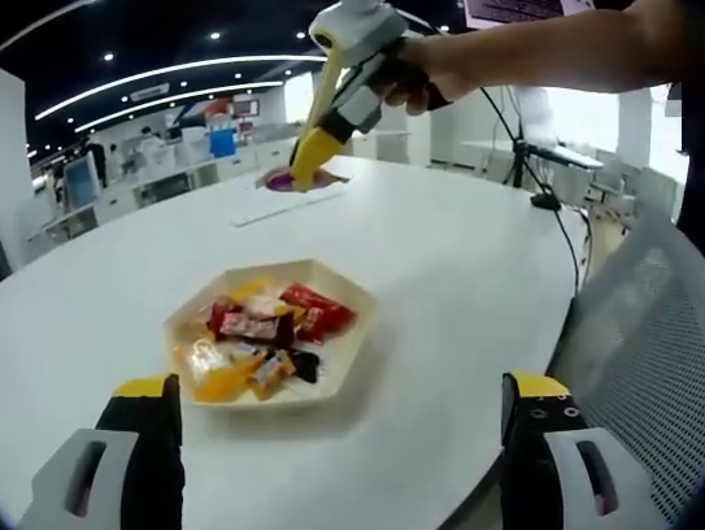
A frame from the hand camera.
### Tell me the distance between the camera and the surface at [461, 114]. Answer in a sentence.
The estimated depth of the surface at [461, 114] from the camera is 157.6 in.

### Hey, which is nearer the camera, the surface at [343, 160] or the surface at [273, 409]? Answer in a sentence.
Looking at the surface at [343, 160] and the surface at [273, 409], the camera sits closer to the surface at [273, 409].

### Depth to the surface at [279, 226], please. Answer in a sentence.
In this image, the depth of the surface at [279, 226] is roughly 20.8 in.

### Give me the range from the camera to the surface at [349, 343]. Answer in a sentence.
The distance from the camera to the surface at [349, 343] comes out to 9.7 in.

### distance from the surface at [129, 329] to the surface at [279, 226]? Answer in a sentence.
The surface at [129, 329] and the surface at [279, 226] are 13.5 in apart.

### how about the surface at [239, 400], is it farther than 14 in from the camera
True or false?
False

